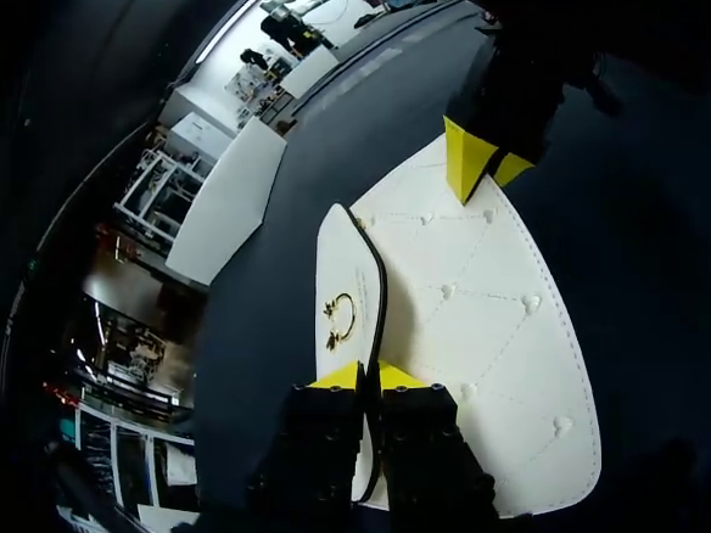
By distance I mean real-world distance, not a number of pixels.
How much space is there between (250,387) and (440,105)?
0.43 metres

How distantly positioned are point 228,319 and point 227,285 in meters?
0.11

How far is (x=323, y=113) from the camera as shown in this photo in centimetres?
61.6

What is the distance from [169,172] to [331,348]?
437.8cm

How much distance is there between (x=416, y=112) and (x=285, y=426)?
360 mm

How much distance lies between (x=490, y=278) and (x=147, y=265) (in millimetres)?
3325

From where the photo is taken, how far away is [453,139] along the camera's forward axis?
0.11 m

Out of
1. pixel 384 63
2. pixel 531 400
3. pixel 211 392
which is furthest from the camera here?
pixel 384 63

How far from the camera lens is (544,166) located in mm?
145

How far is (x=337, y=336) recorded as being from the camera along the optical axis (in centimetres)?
14.5

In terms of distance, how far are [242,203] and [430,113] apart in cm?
38.3

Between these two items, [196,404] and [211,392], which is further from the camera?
[196,404]

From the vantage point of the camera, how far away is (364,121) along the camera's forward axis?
0.39 m

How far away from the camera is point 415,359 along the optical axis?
0.11m

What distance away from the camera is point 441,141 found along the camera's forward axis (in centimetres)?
14.7

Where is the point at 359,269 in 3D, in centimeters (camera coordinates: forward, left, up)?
(14.8, -0.2, -0.2)

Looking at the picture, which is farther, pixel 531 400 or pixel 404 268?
pixel 404 268

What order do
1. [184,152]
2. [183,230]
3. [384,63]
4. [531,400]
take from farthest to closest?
[184,152] > [384,63] > [183,230] > [531,400]

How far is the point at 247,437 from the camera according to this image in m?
0.25

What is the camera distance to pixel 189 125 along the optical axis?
359.2cm

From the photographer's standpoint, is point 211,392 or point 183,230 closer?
point 211,392

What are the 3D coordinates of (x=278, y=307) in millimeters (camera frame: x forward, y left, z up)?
(312, 97, -51)

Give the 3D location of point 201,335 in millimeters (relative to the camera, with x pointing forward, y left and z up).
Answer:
(522, 370, -161)
